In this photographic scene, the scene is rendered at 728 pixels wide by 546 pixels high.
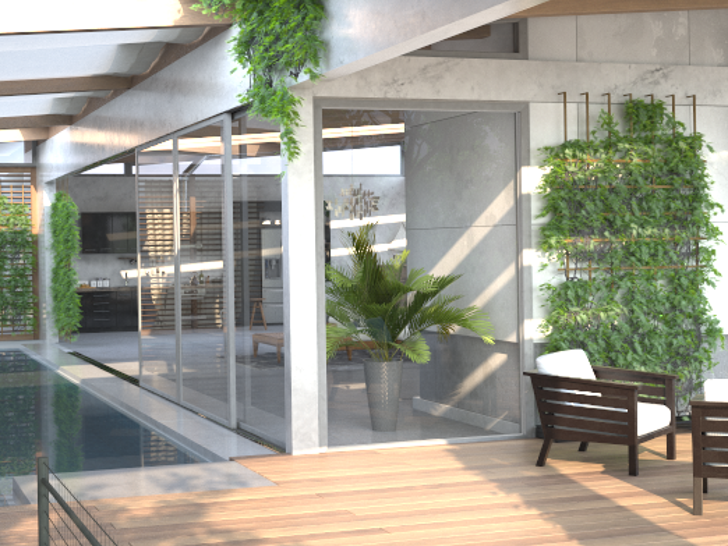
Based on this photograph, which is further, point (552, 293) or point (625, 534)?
point (552, 293)

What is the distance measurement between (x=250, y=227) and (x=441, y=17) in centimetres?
395

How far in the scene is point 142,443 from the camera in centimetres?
1024

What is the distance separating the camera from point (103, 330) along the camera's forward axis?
2317 centimetres

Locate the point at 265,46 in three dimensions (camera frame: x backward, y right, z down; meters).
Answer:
(-9.12, -0.73, -1.68)

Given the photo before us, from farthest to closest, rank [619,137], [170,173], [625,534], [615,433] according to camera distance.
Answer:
[170,173] > [619,137] > [615,433] > [625,534]

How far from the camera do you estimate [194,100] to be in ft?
37.6

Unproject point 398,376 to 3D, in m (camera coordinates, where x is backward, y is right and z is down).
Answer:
(-9.51, 0.25, 0.79)

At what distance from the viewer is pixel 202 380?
11.5 metres

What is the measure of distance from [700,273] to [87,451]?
517 cm

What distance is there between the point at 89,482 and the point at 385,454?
7.31 feet

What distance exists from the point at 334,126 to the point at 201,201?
8.12 feet

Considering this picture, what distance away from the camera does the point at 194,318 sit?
38.3ft

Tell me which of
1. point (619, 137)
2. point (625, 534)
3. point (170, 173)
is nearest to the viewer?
point (625, 534)

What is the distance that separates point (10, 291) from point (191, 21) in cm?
1238

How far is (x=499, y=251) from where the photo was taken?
9.83 m

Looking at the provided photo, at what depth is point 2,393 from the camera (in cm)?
1388

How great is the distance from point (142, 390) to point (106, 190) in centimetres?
1086

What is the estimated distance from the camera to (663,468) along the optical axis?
8570 mm

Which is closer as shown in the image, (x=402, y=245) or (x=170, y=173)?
(x=402, y=245)

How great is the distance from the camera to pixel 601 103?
10148 mm

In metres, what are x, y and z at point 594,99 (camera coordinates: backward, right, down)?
(-10.08, 1.83, -1.39)

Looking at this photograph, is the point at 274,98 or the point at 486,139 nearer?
the point at 274,98
